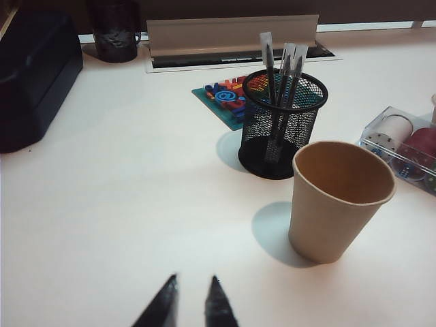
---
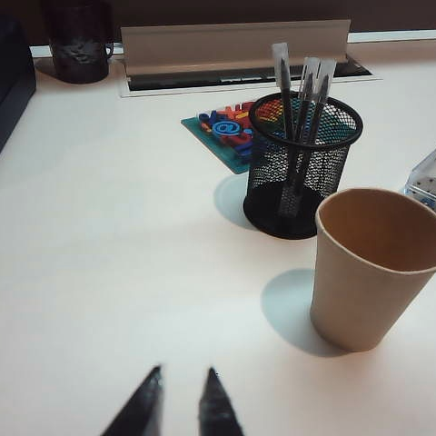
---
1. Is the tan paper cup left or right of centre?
Right
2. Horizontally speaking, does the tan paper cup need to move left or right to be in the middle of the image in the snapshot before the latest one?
Left
